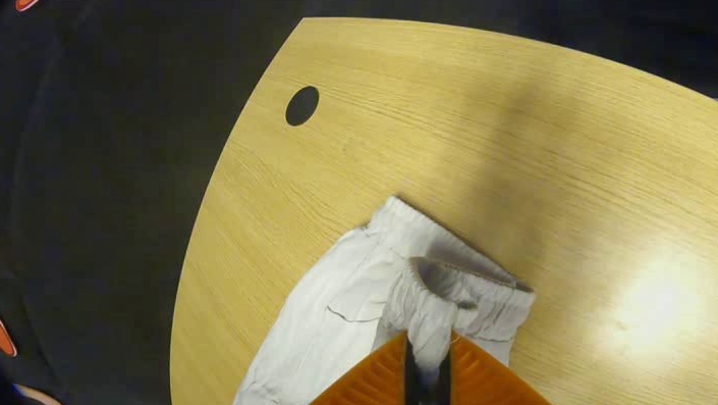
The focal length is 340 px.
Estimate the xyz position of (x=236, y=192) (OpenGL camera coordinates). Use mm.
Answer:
(-164, 14, -414)

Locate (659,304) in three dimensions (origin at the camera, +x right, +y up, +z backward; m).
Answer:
(0.188, -0.079, -0.134)

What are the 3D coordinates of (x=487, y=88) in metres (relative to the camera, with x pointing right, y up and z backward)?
(0.100, 0.105, -0.233)

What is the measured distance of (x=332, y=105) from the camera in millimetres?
334

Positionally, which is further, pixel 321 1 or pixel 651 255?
pixel 321 1

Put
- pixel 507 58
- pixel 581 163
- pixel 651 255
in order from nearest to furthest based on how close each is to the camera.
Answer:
pixel 651 255
pixel 581 163
pixel 507 58

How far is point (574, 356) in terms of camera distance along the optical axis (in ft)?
0.536

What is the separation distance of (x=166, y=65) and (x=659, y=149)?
0.515 meters

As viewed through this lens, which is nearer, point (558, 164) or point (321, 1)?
point (558, 164)

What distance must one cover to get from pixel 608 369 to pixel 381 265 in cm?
19.6

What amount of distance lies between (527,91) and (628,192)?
4.58 inches

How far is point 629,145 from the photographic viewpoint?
163 mm

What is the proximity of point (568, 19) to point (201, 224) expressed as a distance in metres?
0.767

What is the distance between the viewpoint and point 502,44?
0.230 metres

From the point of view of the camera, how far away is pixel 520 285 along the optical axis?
0.197 m

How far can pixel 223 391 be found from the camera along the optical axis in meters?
0.403

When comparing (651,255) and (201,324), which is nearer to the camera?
(651,255)

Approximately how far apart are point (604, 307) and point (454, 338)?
0.405ft

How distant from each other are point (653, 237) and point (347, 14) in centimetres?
49.7

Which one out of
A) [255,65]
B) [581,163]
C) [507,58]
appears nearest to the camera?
[581,163]

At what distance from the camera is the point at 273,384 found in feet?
1.051

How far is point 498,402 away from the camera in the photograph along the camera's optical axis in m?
0.075

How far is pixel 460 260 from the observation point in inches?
8.67
